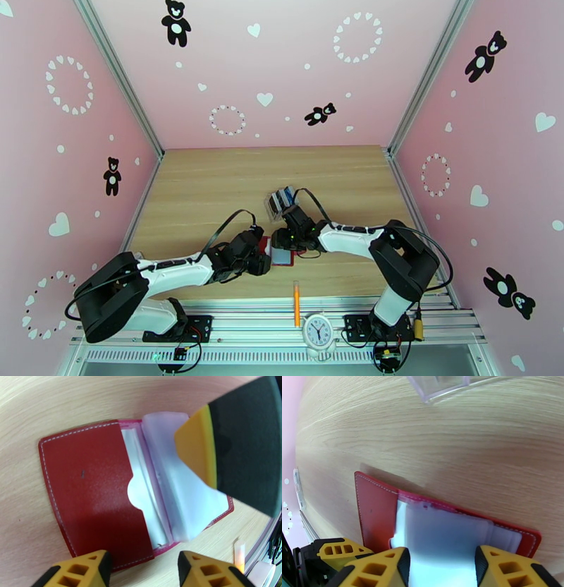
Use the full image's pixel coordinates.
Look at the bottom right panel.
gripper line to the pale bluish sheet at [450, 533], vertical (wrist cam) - up: 4 mm
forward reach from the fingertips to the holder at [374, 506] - 48 mm
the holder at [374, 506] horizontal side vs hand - left
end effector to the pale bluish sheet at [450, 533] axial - 13 mm
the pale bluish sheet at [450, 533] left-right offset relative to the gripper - right: 4 mm
